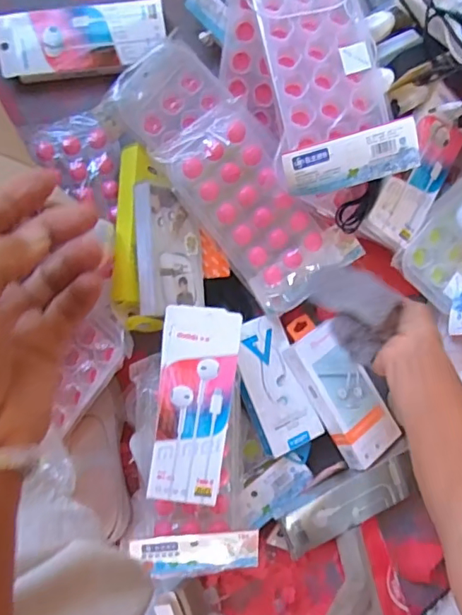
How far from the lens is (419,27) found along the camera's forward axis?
57.1cm

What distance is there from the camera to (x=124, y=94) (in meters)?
0.600

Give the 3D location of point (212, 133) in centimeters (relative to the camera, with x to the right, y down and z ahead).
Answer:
(-2.1, -19.5, 57.4)

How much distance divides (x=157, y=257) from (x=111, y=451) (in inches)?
9.60

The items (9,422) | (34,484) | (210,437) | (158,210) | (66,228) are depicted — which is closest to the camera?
(9,422)

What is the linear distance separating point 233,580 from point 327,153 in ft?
1.852

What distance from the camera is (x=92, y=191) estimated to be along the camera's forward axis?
64.4 centimetres

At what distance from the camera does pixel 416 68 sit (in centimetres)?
57.9

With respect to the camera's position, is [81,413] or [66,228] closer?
[66,228]

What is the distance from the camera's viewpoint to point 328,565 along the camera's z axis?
0.680 metres

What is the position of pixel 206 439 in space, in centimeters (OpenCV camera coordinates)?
(-2.7, 14.5, 54.4)

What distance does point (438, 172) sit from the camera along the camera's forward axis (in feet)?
2.107

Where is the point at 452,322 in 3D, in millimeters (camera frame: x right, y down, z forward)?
(271, 19, 619)

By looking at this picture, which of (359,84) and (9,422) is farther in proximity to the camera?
(359,84)

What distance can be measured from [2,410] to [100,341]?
0.410 meters

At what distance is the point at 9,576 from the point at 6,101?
2.039ft

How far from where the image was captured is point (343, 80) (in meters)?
0.565

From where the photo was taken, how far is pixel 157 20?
655mm

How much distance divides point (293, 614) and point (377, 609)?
0.113 meters

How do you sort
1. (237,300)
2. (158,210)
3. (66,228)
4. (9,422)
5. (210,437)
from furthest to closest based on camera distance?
(237,300), (158,210), (210,437), (66,228), (9,422)

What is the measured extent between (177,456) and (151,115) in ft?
1.330

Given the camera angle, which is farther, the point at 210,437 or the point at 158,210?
the point at 158,210

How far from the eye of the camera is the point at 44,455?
48.8 centimetres
